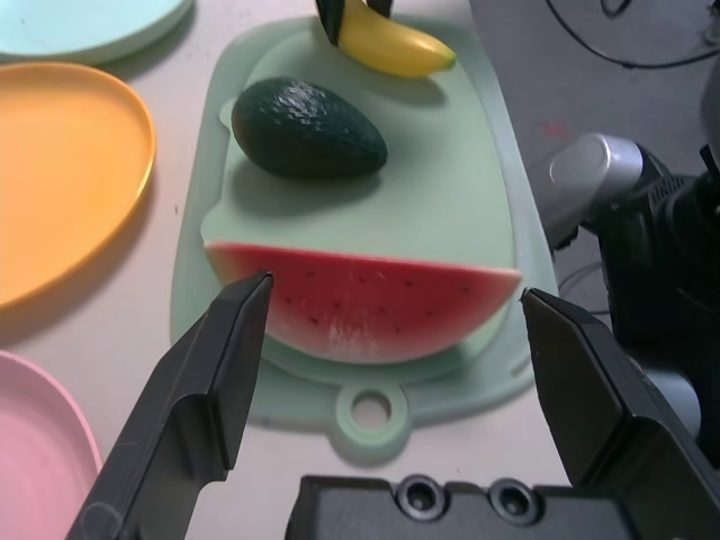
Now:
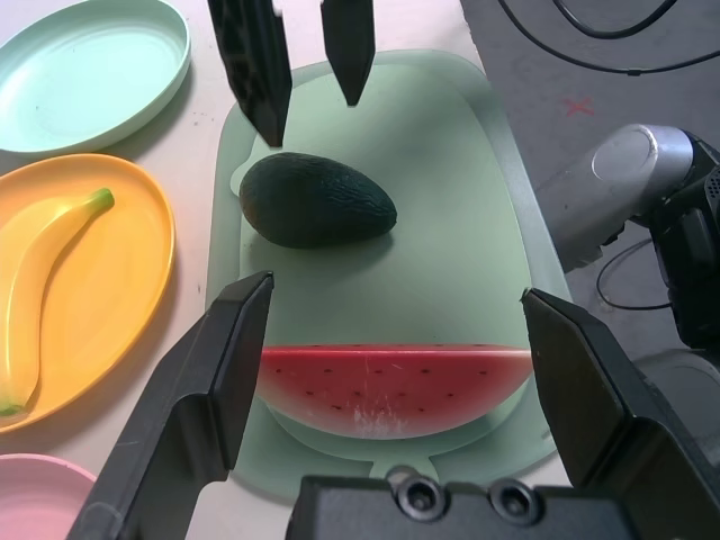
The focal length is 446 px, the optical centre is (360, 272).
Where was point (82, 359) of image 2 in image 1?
[40, 265]
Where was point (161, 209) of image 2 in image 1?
[142, 129]
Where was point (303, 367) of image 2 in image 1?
[289, 268]
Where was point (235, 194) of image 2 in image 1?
[224, 124]
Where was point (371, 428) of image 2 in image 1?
[345, 348]
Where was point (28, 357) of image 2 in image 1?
out of view
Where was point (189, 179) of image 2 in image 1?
[173, 108]
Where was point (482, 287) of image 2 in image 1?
[458, 239]
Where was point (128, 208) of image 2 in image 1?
[105, 125]
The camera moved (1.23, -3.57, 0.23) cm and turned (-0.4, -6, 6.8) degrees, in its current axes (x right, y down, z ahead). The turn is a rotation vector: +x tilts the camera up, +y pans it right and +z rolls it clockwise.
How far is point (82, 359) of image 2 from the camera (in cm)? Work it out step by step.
Same point in image 1: (40, 265)
Lens distortion: small
Without the rotation = (40, 265) rotated by (0.4, 6, -6.8) degrees = (107, 295)
Disparity in y = 295 - 359 = -64 px
Pixels from centre = 295 - 272 = 23 px
Depth = (focal length × move down - pixels from centre × move ahead) / disparity = (446 × (-3.57) - 23 × 0.23) / (-64) = (-1592.22 - 5.29) / (-64) = -1597.51 / (-64) = 25.0 cm
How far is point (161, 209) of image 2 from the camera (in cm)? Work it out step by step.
Same point in image 1: (142, 129)
Lens distortion: small
Without the rotation = (142, 129) rotated by (0.4, 6, -6.8) degrees = (182, 155)
Disparity in y = 155 - 209 = -54 px
Pixels from centre = 155 - 272 = -117 px
Depth = (focal length × move down - pixels from centre × move ahead) / disparity = (446 × (-3.57) - (-117) × 0.23) / (-54) = (-1592.22 - (-26.91)) / (-54) = -1565.31 / (-54) = 29.0 cm
